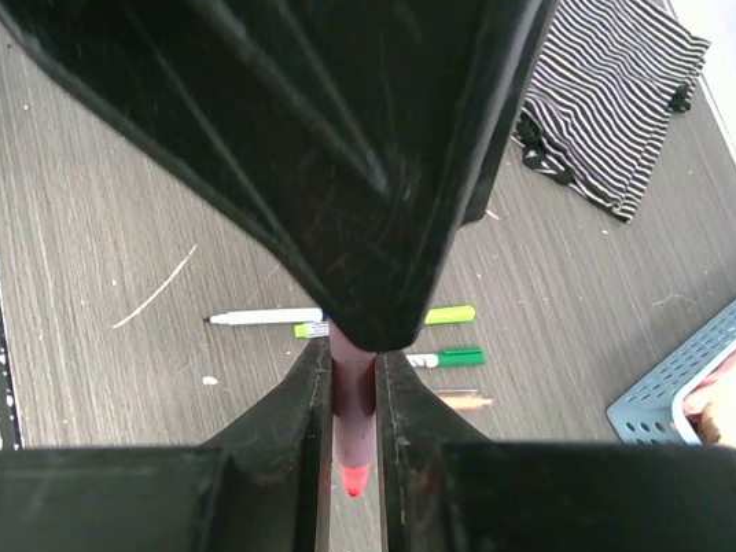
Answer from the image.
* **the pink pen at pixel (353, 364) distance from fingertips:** 0.026 m
